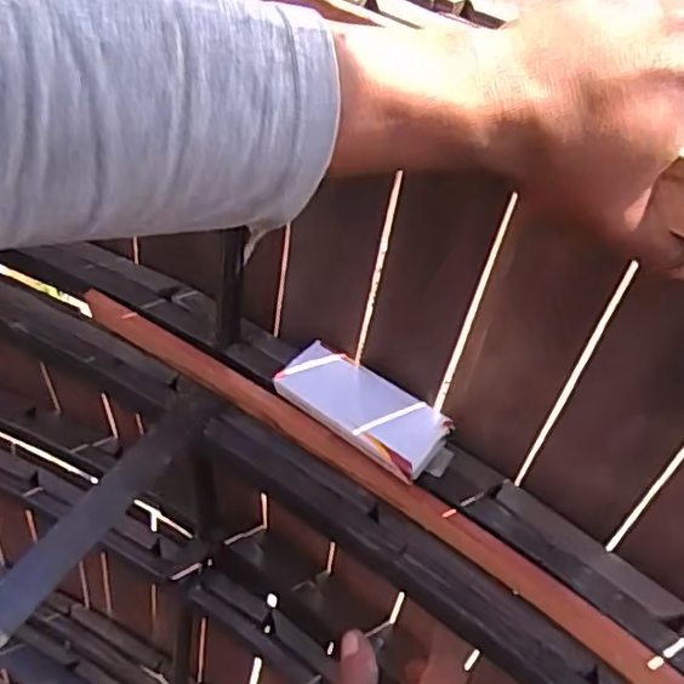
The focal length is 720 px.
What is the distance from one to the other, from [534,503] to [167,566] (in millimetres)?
415

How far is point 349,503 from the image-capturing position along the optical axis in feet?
1.824

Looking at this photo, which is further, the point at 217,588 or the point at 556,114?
the point at 217,588

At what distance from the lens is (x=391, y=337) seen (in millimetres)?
530

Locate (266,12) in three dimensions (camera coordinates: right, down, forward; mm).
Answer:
(-26, -115, 252)

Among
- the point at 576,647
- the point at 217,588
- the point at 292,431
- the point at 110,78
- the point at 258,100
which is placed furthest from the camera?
the point at 217,588

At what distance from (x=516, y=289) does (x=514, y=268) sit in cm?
1.6

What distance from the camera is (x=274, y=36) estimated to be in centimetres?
25.2

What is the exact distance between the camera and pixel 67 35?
0.721 ft

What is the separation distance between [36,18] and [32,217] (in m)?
0.062

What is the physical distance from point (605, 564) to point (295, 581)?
1.102 feet

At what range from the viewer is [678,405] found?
0.419 metres

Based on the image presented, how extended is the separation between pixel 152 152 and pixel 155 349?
0.399 metres

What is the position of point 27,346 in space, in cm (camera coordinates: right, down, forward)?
(-28.1, 0.4, 64.3)

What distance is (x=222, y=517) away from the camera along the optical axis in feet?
2.464

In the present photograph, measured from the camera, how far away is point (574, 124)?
293 mm

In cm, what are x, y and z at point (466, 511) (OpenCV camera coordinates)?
(8.8, 12.0, 51.2)

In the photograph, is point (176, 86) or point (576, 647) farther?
point (576, 647)

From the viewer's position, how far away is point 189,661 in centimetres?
93.6

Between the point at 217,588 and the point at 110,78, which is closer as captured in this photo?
the point at 110,78

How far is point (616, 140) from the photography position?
0.963 feet

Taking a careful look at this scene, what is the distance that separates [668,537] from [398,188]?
0.287 meters

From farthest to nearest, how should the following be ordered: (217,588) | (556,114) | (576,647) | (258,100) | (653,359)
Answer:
1. (217,588)
2. (576,647)
3. (653,359)
4. (556,114)
5. (258,100)
